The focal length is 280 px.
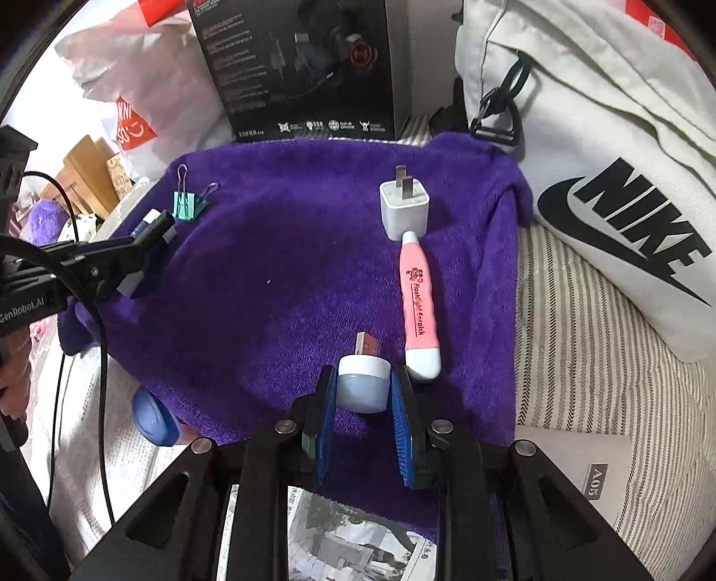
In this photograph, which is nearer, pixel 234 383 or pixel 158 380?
pixel 158 380

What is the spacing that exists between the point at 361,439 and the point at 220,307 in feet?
0.383

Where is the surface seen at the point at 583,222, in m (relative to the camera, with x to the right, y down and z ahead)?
(0.137, -0.052, 0.126)

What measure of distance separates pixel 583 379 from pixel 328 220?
0.643 ft

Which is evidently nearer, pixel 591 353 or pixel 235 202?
pixel 591 353

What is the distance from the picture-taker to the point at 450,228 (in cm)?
17.0

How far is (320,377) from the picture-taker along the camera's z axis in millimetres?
105

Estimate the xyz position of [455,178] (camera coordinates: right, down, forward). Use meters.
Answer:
(0.062, -0.086, 0.165)

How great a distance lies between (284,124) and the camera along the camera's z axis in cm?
25.4

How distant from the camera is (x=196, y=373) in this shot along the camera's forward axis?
13.9 centimetres

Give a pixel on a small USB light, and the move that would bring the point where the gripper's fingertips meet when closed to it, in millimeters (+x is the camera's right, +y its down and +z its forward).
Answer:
(363, 379), offset (-2, -7, -23)

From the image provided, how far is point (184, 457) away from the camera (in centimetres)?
5.5

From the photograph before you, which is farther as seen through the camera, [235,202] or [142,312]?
[235,202]

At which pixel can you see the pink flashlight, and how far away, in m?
(418, 304), 0.133 m

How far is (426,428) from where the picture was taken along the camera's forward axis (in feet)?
0.249

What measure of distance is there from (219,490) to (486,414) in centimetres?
9.1

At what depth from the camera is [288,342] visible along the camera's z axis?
0.470 ft

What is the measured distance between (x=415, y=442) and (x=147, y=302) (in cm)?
21.7

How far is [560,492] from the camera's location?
0.043 metres
